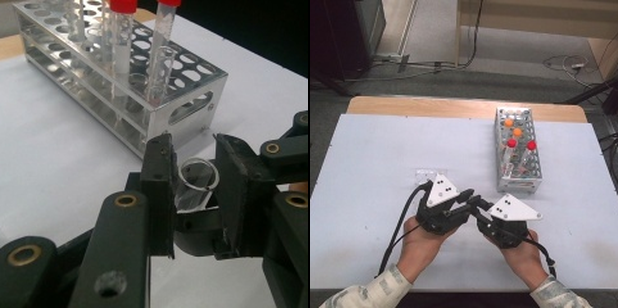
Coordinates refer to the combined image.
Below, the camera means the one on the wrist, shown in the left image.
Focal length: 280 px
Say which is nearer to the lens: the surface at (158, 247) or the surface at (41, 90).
I'd say the surface at (158, 247).

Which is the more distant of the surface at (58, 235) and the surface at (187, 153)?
The surface at (187, 153), I'd say.

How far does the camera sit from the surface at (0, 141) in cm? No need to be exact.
28 cm.

